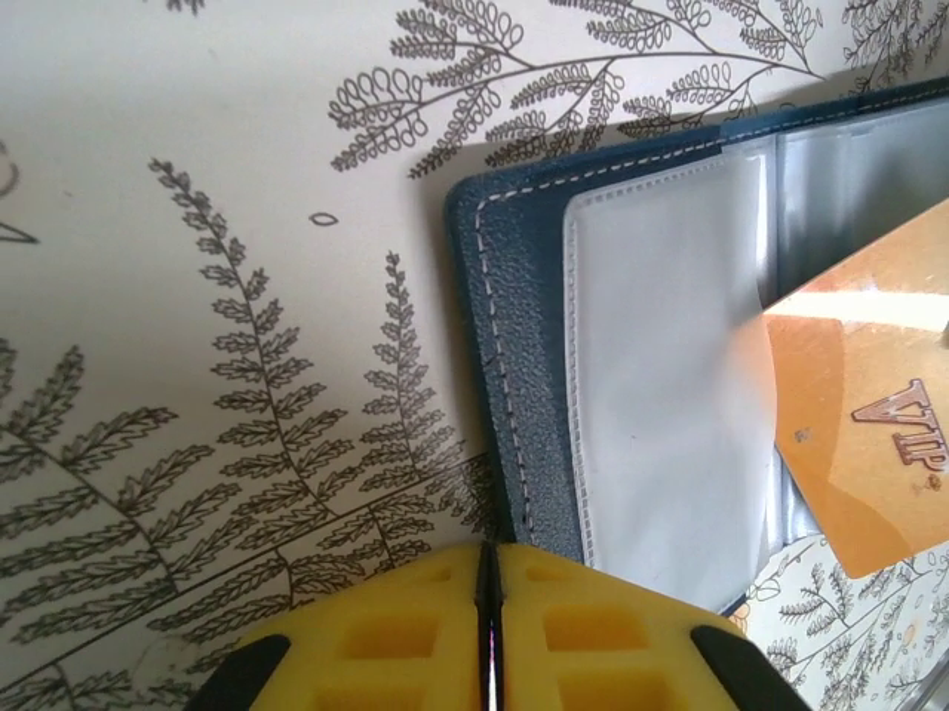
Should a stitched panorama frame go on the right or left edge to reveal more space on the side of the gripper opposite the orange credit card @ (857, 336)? Left.
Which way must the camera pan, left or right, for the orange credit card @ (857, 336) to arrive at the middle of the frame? Right.
